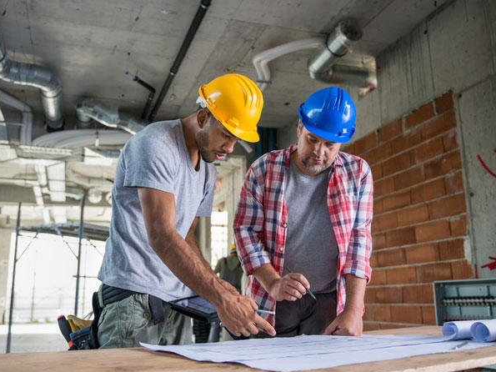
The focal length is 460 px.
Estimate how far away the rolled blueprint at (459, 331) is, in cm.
124.8
